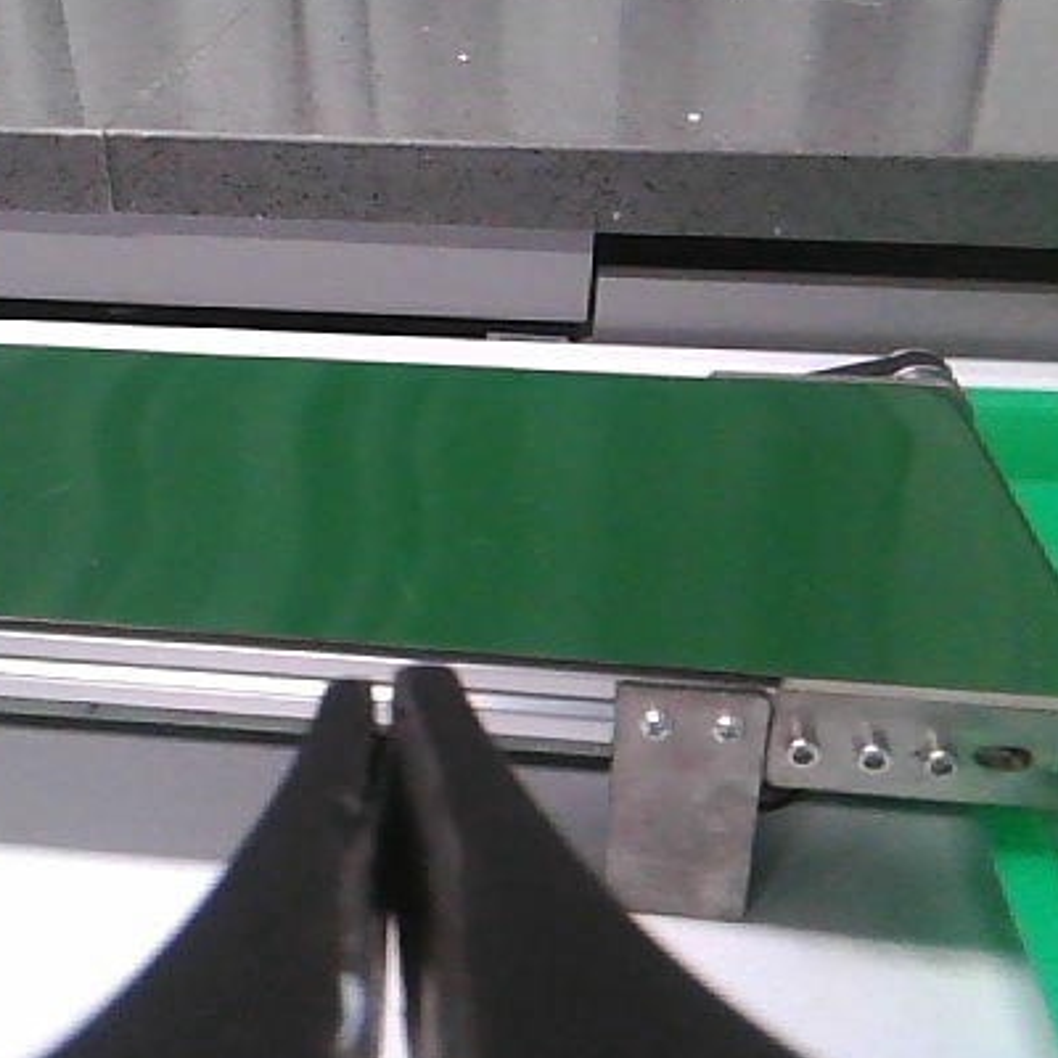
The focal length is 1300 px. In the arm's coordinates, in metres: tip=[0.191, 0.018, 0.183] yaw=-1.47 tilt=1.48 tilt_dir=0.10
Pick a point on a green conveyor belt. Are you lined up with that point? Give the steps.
Green conveyor belt: pixel (284, 501)
Going straight down, the gripper lands: below the picture
Offset right in the picture ≈ -0.029 m
Offset up in the picture ≈ 0.221 m
Picture right, in the arm's axes = (cos(yaw), sin(yaw)) = (cos(-1.47), sin(-1.47)) = (0.101, -0.995)
Picture up, in the arm's axes = (-sin(yaw), cos(yaw)) = (0.995, 0.101)
Move = offset right · picture right + offset up · picture up = -0.029 · (0.101, -0.995) + 0.221 · (0.995, 0.101) = (0.217, 0.051) m
Goal = tip + move = (0.191, 0.018) + (0.217, 0.051) = (0.408, 0.069) m
Distance to move = √(0.217² + 0.051²) = 0.223 m
Lined up (within 0.02 m)? 0.223 ≥ 0.02, so no
